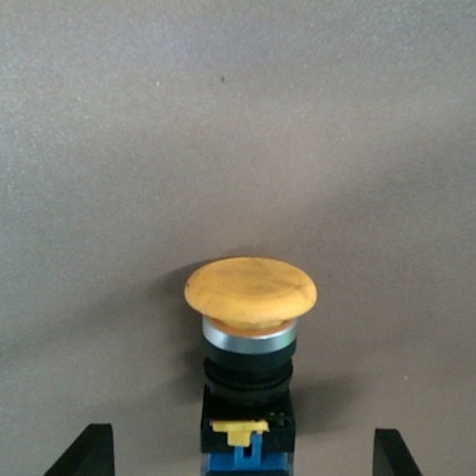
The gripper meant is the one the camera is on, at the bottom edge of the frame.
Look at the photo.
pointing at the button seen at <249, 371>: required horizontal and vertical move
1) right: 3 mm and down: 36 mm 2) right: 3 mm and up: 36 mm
2
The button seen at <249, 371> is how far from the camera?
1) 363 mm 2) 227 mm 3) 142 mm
3
